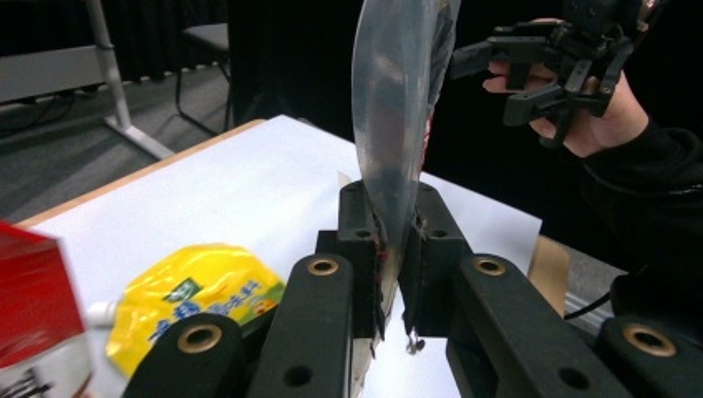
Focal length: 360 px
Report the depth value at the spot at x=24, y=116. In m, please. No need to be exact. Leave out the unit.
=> 1.69
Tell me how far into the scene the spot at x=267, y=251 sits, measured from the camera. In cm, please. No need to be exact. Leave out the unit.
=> 42
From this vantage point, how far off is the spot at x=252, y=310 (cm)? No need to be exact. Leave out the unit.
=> 33
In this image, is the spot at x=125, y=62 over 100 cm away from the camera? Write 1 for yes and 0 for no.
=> 1
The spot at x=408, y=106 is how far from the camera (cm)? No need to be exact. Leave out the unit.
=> 8
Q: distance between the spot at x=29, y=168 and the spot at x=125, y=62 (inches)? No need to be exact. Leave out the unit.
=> 34
